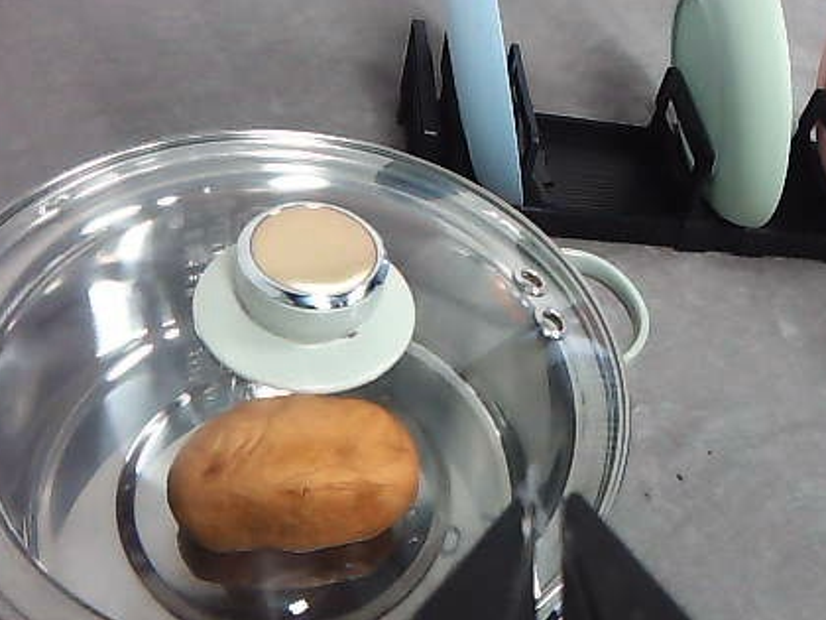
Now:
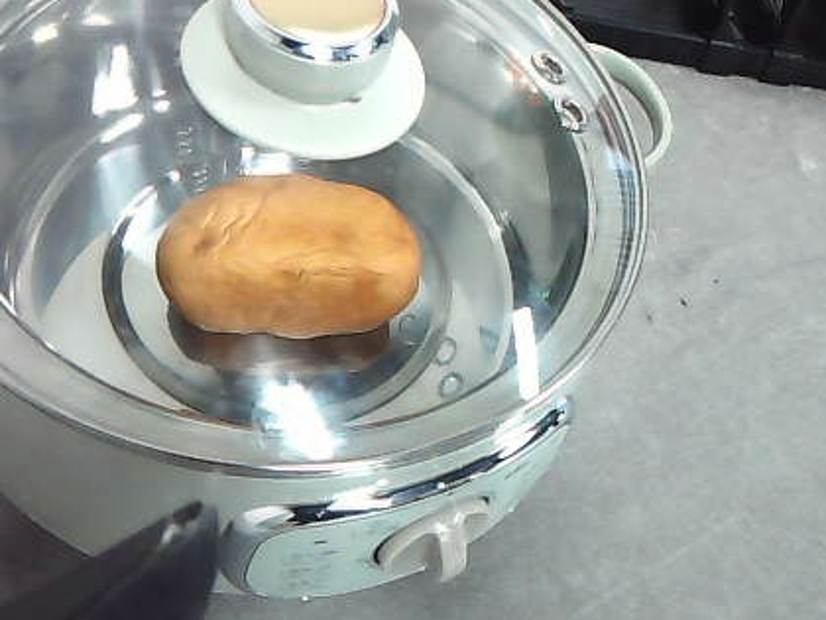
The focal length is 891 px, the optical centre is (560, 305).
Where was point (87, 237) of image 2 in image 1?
[101, 459]
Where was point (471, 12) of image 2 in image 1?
[457, 231]
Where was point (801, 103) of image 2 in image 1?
[776, 272]
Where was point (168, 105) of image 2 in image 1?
[178, 332]
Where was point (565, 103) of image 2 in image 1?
[545, 313]
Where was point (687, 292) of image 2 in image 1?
[682, 466]
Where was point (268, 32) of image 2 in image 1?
[271, 288]
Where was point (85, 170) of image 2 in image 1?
[99, 401]
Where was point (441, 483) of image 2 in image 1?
out of view
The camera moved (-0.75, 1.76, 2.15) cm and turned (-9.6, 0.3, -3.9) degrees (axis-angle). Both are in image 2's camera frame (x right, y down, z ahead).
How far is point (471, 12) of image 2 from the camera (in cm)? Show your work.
In image 1: (457, 231)
Lens distortion: small
With the camera's turn undone = (457, 231) rotated by (9.6, -0.3, 3.9) degrees = (460, 70)
Disparity in y = 70 - 12 = 58 px
Pixels from centre = 70 - 305 = -235 px
Depth = (focal length * move down - pixels from centre * move ahead) / disparity = (891 * 1.76 - (-235) * 2.15) / 58 = (1568.16 - (-505.25)) / 58 = 2073.41 / 58 = 35.7 cm
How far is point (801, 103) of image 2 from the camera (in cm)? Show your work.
In image 1: (776, 272)
Lens distortion: small
With the camera's turn undone = (776, 272) rotated by (9.6, -0.3, 3.9) degrees = (782, 135)
Disparity in y = 135 - 103 = 32 px
Pixels from centre = 135 - 305 = -170 px
Depth = (focal length * move down - pixels from centre * move ahead) / disparity = (891 * 1.76 - (-170) * 2.15) / 32 = (1568.16 - (-365.5)) / 32 = 1933.66 / 32 = 60.4 cm
